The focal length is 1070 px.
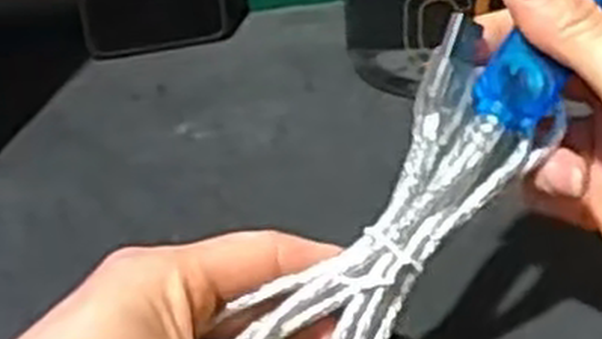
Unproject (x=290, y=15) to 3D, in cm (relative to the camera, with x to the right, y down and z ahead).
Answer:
(-0.6, -8.9, 62.2)

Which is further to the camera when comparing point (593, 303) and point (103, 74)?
point (103, 74)

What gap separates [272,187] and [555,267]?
0.134 meters

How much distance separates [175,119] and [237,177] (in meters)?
0.059

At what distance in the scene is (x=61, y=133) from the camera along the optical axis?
20.56 inches

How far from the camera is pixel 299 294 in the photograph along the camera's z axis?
31.8 centimetres

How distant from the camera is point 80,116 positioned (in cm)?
53.3

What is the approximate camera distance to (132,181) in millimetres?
485

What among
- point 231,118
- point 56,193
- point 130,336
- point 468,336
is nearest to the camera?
point 130,336

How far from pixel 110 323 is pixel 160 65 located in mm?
311

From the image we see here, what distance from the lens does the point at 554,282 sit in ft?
1.371

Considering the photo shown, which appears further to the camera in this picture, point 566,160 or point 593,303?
point 593,303

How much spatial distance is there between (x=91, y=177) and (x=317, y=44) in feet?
0.532

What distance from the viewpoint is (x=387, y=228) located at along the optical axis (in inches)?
12.65

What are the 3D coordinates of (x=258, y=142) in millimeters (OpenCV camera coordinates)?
(-20, -13, 516)

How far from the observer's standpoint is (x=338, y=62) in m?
0.570

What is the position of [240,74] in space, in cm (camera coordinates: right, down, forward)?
(-3.2, -5.0, 56.9)

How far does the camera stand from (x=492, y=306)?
41.3 centimetres

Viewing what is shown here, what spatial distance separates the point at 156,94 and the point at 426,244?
0.266 metres

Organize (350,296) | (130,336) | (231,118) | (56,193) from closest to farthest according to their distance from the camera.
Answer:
(130,336)
(350,296)
(56,193)
(231,118)

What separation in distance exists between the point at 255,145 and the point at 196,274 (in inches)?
8.26

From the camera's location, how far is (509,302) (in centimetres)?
41.4

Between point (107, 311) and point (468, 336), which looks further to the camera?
point (468, 336)
